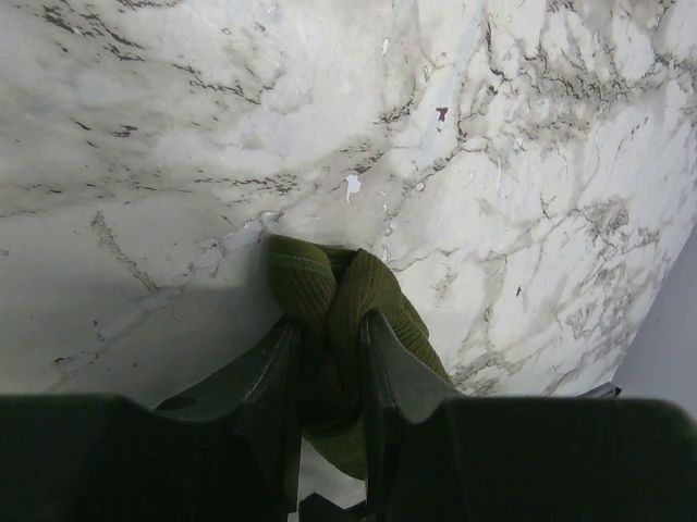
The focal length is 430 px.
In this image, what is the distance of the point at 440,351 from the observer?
237 millimetres

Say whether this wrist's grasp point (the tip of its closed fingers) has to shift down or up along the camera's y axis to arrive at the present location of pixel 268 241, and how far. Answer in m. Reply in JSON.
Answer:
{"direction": "up", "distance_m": 0.026}

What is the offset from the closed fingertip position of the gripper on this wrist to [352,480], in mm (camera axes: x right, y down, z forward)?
(7, 98, 82)

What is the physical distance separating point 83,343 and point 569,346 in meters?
0.407

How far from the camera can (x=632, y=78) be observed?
0.835 feet

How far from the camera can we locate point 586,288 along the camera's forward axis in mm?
365

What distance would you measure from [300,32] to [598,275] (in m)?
0.356

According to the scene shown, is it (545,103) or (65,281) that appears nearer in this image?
(65,281)

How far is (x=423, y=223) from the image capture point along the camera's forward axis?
7.04 inches

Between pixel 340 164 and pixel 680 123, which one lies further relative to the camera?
pixel 680 123

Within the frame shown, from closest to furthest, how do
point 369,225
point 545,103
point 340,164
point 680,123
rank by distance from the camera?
point 340,164 → point 369,225 → point 545,103 → point 680,123

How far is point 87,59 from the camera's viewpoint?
0.085 metres

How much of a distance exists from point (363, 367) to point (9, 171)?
9.4cm

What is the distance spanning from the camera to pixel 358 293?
13.5cm

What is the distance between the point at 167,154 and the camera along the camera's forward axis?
10.2cm

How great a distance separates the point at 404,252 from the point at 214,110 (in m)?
0.099

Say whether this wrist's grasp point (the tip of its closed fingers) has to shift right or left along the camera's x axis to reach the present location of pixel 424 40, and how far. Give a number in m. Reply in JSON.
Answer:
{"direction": "right", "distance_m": 0.030}

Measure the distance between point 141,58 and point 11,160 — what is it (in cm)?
3.3

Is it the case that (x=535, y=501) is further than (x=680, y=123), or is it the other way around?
(x=680, y=123)

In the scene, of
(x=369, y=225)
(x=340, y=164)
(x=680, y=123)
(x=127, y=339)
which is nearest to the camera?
(x=127, y=339)

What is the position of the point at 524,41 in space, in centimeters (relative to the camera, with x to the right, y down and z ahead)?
(7.1, -9.2, 17.3)

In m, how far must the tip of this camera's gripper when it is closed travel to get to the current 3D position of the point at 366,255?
0.026

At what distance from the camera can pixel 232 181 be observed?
0.116 metres

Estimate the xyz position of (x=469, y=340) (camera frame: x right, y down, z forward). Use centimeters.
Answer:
(7.0, 4.5, 25.5)

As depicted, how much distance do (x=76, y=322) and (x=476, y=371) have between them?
237 millimetres

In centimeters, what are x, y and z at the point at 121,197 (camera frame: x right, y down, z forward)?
(-5.4, -1.6, 10.0)

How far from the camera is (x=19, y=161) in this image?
85mm
